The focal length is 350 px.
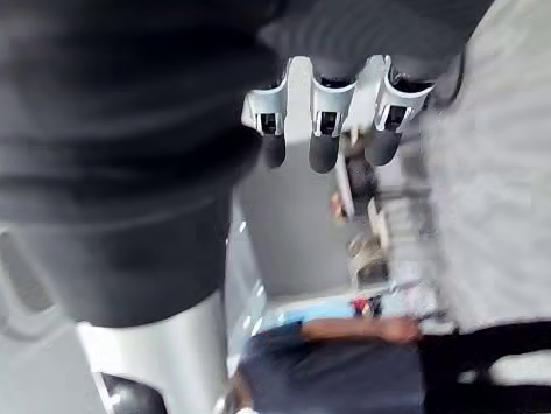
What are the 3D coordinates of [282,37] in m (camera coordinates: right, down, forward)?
(0.002, -0.040, 0.088)

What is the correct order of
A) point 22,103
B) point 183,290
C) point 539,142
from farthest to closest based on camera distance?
point 539,142, point 183,290, point 22,103

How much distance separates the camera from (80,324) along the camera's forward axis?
0.375 ft

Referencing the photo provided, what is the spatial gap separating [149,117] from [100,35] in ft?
0.04

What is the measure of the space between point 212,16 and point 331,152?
0.14m

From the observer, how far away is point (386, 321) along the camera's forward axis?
3.187ft

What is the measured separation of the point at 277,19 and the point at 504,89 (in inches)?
65.72

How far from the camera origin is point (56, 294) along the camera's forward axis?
9.0cm

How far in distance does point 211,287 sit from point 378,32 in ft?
0.32

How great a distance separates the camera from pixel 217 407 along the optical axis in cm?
15.5

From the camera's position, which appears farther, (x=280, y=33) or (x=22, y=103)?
(x=280, y=33)

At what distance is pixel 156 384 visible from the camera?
13.3 centimetres

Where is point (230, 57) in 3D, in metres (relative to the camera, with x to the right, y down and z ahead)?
(-0.009, -0.028, 0.068)

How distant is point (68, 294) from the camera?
0.292 ft

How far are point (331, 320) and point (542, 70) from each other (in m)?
1.08

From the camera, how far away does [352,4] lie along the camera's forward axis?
0.269ft

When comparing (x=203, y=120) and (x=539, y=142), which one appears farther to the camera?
(x=539, y=142)

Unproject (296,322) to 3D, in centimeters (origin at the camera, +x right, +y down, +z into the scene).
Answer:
(6.1, 33.4, 99.5)

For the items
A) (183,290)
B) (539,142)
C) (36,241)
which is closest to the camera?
(36,241)

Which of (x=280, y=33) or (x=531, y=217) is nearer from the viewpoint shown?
(x=280, y=33)

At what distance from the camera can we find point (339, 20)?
8.3cm

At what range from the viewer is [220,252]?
0.13 m

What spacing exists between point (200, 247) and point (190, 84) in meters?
0.06
